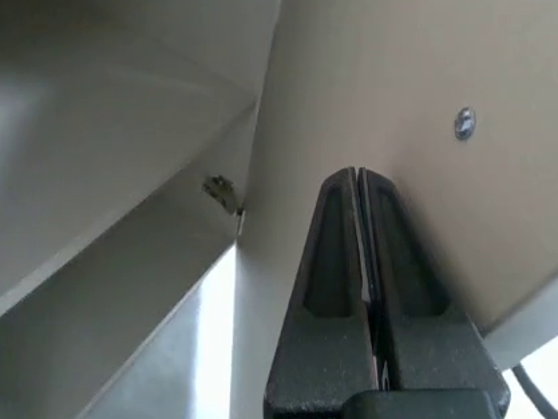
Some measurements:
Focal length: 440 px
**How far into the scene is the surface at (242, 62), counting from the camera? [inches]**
About 18.3 in

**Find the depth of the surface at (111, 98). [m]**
About 0.396 m

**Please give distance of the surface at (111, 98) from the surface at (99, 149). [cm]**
About 6.8 cm

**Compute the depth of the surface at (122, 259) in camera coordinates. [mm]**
About 561 mm

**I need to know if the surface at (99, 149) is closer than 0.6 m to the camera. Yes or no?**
Yes

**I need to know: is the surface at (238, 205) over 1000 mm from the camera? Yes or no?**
No

